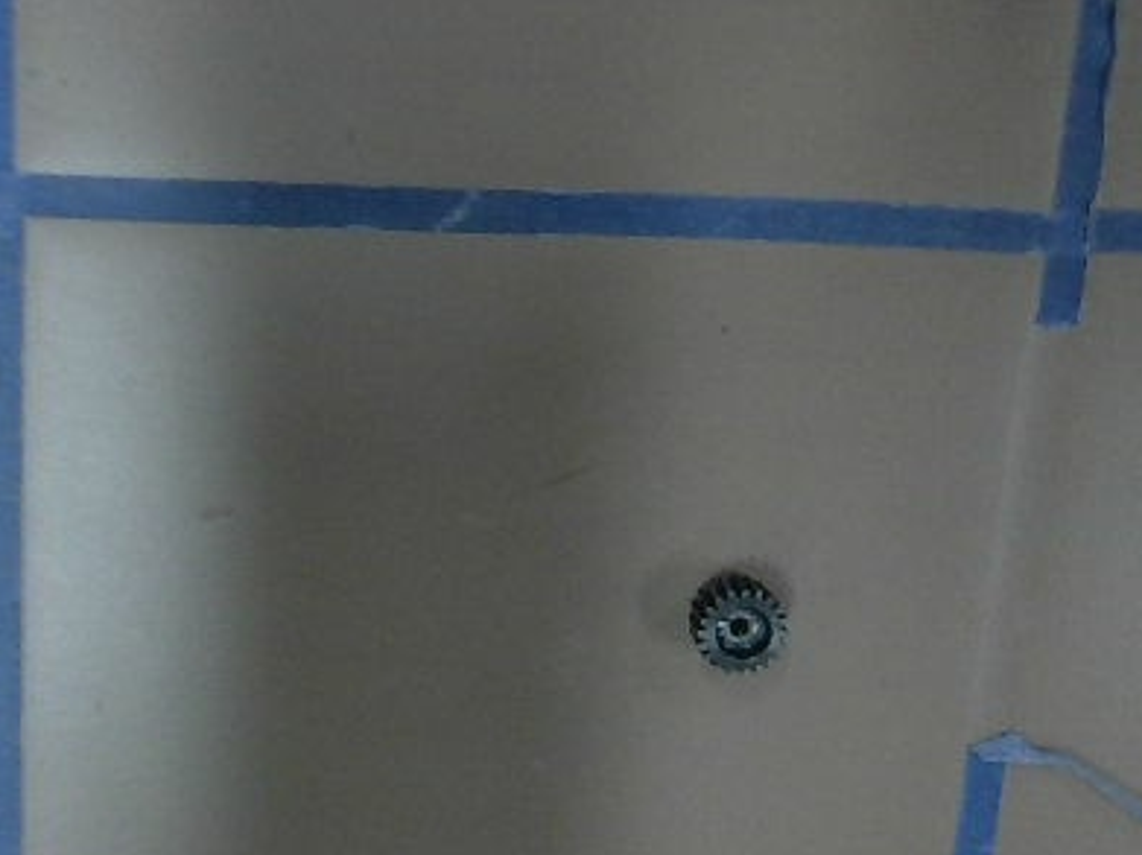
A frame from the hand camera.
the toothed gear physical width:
24 mm
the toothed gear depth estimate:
320 mm
